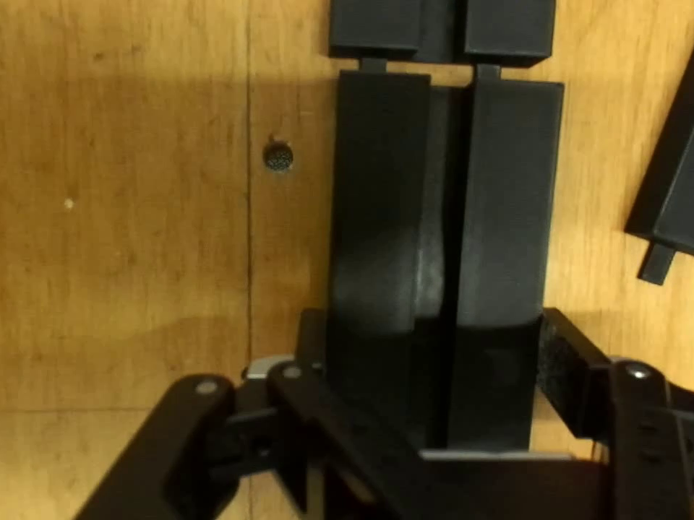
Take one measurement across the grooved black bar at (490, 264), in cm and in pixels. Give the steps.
True size: about 2.5 cm
Opposite edges: (460, 262), (545, 268)
Size in the image = sqrt((545 - 460)^2 + (268 - 262)^2) = 85 px
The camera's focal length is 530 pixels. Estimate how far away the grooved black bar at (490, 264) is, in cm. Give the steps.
Depth = focal length * true size / size in the image = 530 * 2.5 / 85 = 15.6 cm
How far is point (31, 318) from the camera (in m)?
0.16
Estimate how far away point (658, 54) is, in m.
0.17
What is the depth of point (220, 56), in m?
0.16
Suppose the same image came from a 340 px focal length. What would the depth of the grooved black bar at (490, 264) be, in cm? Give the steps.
Depth = focal length * true size / size in the image = 340 * 2.5 / 85 = 10.0 cm
